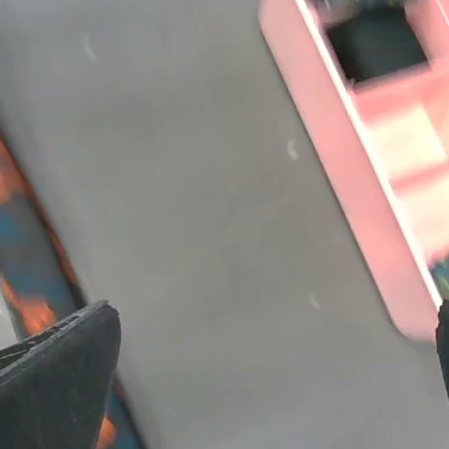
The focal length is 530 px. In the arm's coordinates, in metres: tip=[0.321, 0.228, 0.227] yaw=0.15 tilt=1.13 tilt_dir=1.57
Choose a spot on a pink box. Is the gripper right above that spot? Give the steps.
Pink box: at (442, 151)
Where the gripper would land: (181, 344)
Error right in the image: about 0.201 m
Error up in the image: about 0.158 m
Image right, in the arm's axes = (cos(yaw), sin(yaw)) = (cos(0.15), sin(0.15)) = (0.989, 0.149)
Image up, in the arm's axes = (-sin(yaw), cos(yaw)) = (-0.149, 0.989)
Move = error right * image right + error up * image up = 0.201 * (0.989, 0.149) + 0.158 * (-0.149, 0.989) = (0.175, 0.186) m
Goal = tip + move = (0.321, 0.228) + (0.175, 0.186) = (0.496, 0.414) m
Distance to move = sqrt(0.175^2 + 0.186^2) = 0.255 m
Lined up (within 0.02 m)? 0.255 >= 0.02, so no
